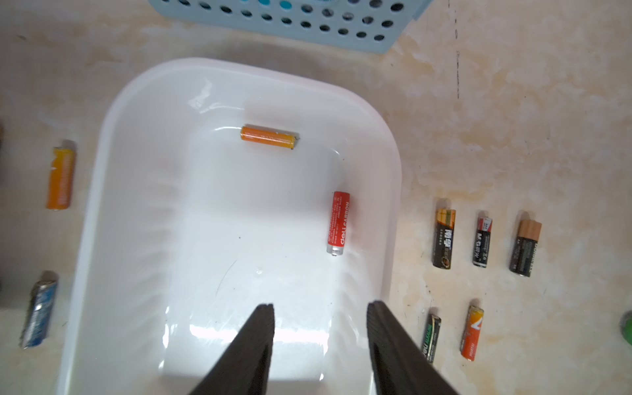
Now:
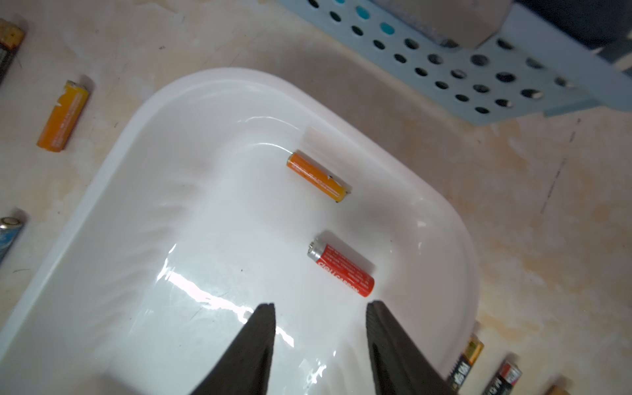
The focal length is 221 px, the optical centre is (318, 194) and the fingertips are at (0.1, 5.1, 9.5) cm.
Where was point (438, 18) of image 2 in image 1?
out of view
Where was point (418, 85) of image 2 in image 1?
[328, 40]
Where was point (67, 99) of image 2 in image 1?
[59, 161]
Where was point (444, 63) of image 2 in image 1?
[334, 12]
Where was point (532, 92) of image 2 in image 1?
[398, 6]
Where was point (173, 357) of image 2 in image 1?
[213, 334]
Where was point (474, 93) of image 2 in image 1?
[366, 26]
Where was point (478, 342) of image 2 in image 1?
[450, 210]
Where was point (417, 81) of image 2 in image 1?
[326, 37]
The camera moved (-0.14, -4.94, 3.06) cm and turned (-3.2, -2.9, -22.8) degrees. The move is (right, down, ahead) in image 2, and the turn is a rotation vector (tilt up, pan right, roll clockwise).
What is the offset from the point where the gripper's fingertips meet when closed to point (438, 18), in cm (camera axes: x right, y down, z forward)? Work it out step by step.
Same point in image 1: out of view, so can't triangulate
Depth by eye: about 8.5 cm
Right of the camera: about 4.6 cm
Down from the camera: about -6.3 cm
From the fingertips = (right, down, depth) - fingertips = (4.6, -6.3, 8.5) - (0.1, 5.1, 9.5) = (4.5, -11.4, -1.0) cm
Between the fingers? no
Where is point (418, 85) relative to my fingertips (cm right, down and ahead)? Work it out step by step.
Same point in image 1: (328, 40)
Lens distortion: small, but non-square pixels can throw off triangulation
Depth by eye: about 15.2 cm
Right of the camera: about 6.9 cm
Down from the camera: about -7.0 cm
From the fingertips = (right, down, depth) - fingertips = (6.9, -7.0, 15.2) - (0.1, 5.1, 9.5) = (6.8, -12.1, 5.7) cm
Between the fingers? no
